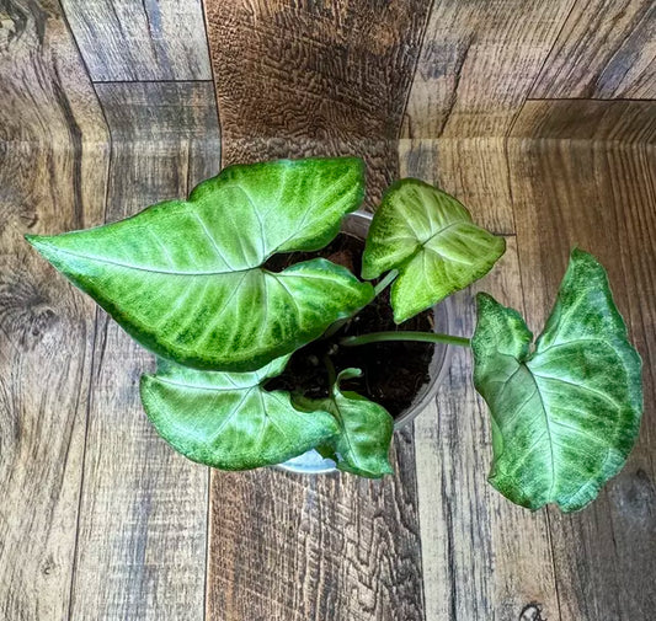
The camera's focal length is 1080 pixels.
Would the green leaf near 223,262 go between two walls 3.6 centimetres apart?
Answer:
No
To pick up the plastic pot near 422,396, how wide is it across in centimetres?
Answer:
9.1 centimetres
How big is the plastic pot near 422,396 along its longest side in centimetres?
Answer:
13.1 centimetres
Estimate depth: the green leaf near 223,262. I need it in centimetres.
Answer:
42.7 centimetres
